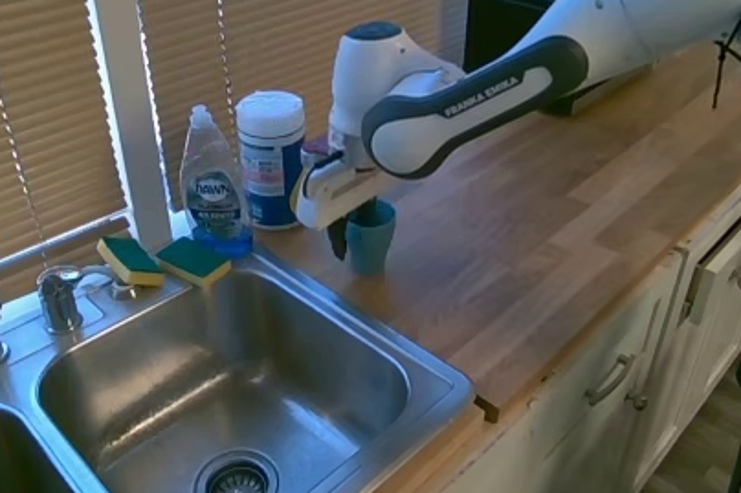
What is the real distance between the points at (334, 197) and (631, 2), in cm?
42.6
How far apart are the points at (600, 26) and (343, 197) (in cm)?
39.5
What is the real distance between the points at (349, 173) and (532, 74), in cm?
30.3
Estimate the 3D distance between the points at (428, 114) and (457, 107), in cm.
3.2
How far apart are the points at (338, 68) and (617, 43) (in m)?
0.325
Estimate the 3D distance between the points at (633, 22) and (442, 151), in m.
0.225
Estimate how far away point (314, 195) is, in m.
0.931
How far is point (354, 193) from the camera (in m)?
0.988
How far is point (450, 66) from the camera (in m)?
0.882
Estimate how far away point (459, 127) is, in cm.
77.4
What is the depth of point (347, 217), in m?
1.016
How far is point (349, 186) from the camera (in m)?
0.975
